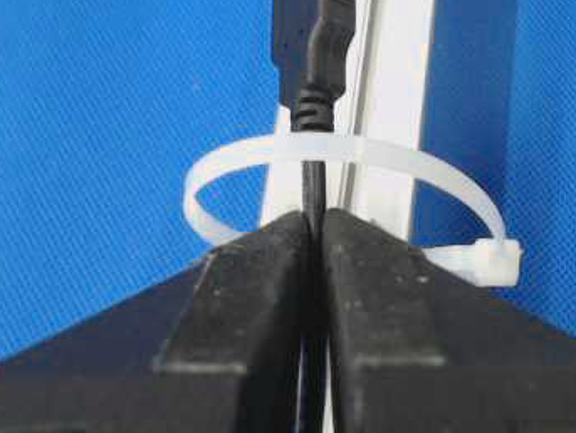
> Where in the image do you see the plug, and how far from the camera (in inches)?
(318, 27), 5.8 inches
